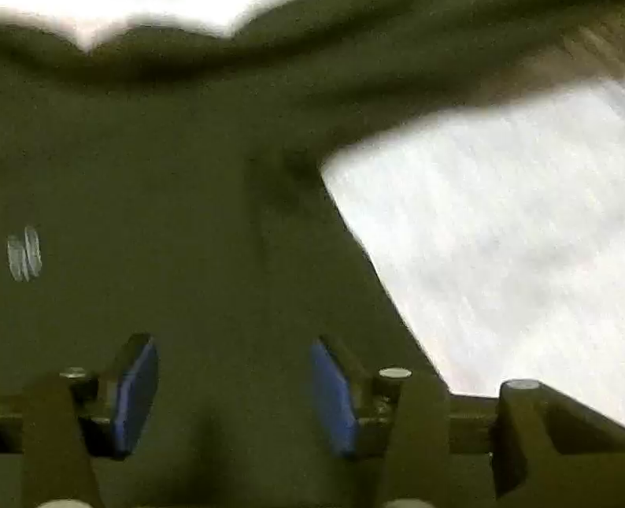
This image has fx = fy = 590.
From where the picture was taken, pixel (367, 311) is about 26.2 cm away.
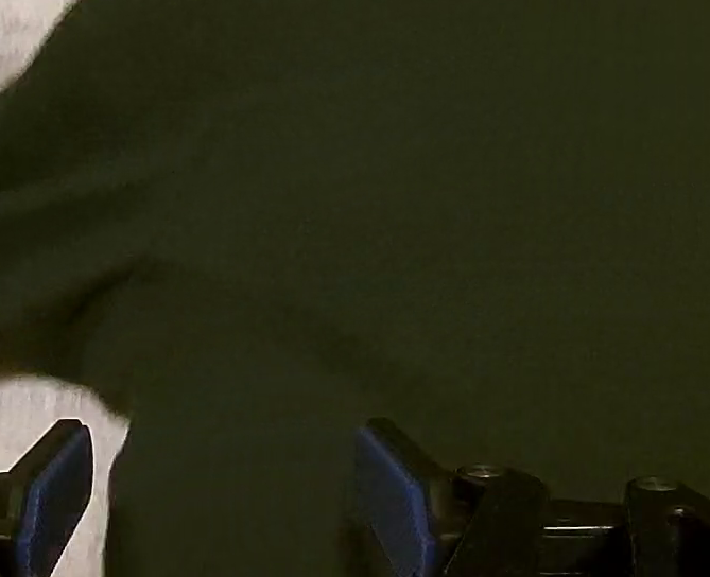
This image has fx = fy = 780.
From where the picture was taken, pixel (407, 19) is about 27.0 cm away.
